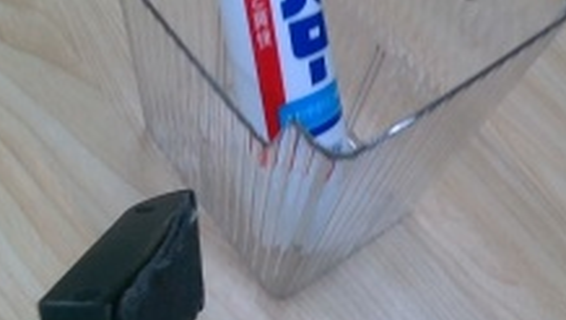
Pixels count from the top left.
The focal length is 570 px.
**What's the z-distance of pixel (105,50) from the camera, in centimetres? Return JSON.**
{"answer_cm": 27.3}

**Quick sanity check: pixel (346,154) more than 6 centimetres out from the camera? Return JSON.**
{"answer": true}

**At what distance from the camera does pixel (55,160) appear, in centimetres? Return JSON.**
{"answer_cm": 23.8}

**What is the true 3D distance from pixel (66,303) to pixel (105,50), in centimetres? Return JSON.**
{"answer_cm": 22.5}

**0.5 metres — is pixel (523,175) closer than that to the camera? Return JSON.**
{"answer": true}

